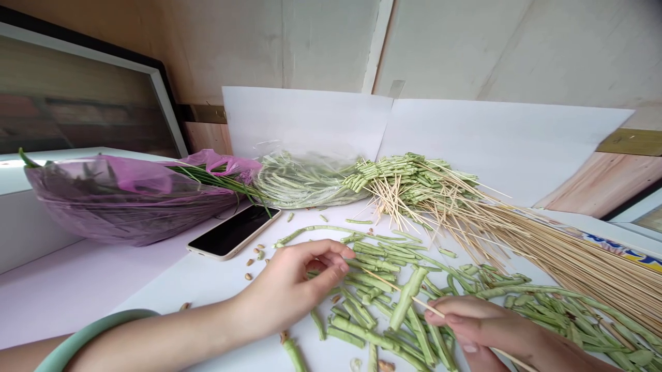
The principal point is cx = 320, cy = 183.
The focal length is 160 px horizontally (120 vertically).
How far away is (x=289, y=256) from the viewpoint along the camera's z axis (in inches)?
5.94

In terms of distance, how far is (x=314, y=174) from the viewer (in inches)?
17.54

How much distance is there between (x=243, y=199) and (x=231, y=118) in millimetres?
383

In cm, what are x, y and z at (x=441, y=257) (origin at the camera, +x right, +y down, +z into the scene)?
(20.5, 16.8, 27.3)

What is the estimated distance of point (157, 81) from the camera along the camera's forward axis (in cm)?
46.2

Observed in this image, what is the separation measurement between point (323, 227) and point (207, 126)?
24.54 inches

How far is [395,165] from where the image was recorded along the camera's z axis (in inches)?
15.70

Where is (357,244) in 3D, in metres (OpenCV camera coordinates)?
(0.065, 0.143, 0.284)

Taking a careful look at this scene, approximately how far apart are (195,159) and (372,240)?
46.0cm

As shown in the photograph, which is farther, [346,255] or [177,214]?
[177,214]

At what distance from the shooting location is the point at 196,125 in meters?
0.581

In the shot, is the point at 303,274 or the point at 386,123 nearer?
the point at 303,274

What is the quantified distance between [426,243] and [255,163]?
421 millimetres

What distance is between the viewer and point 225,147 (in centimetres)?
60.8

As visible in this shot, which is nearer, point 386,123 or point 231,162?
point 231,162

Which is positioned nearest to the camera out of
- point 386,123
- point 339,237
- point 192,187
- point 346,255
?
point 346,255

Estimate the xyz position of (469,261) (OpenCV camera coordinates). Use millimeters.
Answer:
(249, 175, 270)

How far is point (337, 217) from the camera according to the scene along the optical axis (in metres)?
0.368

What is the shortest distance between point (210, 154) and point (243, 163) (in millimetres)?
106

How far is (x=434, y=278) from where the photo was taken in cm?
23.0

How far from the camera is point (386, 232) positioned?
0.324 m

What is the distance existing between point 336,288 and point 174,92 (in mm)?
830

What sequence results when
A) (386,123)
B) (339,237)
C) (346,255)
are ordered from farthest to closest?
(386,123)
(339,237)
(346,255)
